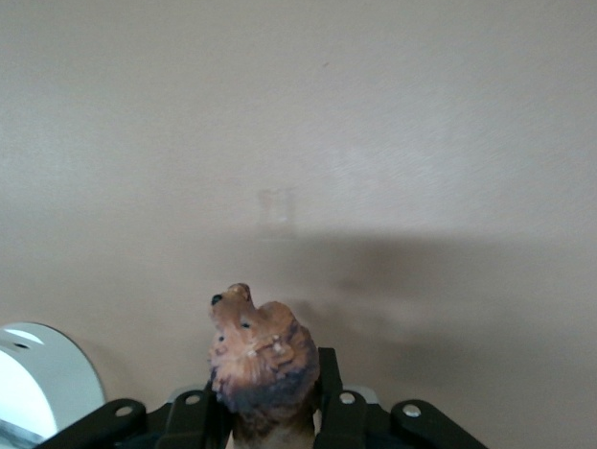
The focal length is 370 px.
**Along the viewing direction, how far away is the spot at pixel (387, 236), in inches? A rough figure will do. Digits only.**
8

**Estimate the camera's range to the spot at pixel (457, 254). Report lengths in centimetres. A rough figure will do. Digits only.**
20

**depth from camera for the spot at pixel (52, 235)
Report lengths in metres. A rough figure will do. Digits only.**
0.25

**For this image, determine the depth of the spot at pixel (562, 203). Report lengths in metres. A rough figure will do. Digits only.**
0.18

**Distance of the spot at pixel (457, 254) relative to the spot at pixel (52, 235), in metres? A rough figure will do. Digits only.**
0.26

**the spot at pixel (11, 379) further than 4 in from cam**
yes

